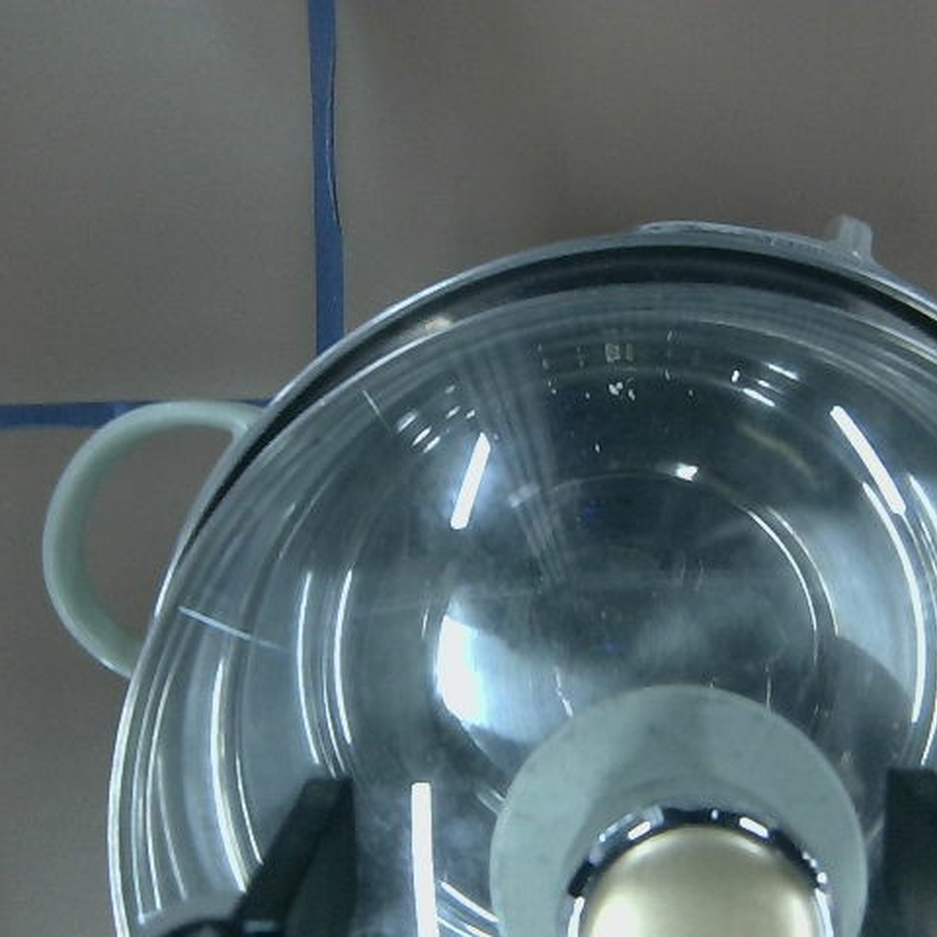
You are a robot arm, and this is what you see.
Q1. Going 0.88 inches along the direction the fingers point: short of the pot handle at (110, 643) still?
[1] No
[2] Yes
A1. [2]

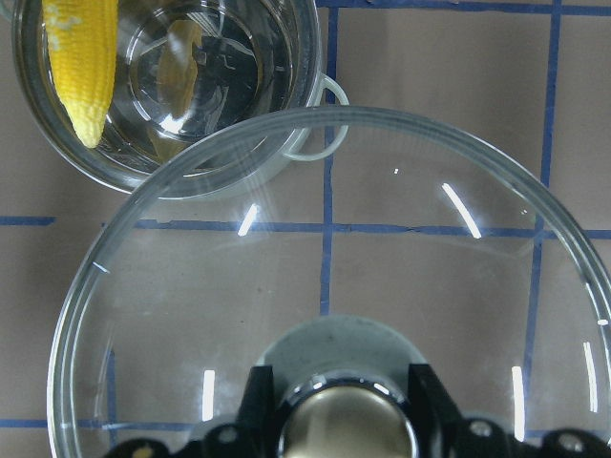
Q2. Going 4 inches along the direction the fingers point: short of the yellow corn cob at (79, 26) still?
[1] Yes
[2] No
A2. [1]

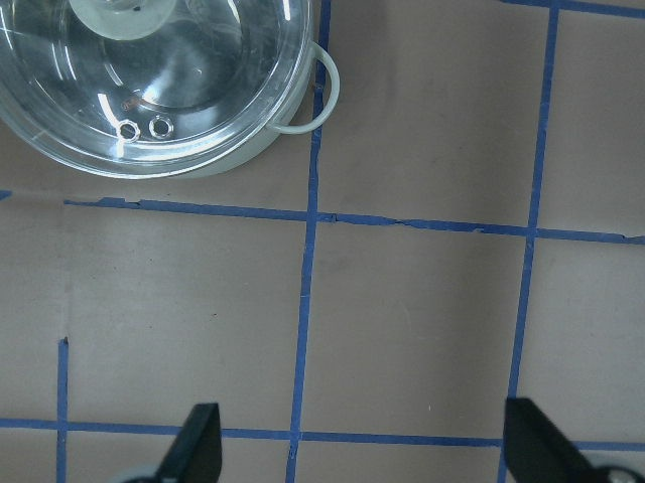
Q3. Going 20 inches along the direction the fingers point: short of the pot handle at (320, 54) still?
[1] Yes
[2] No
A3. [2]

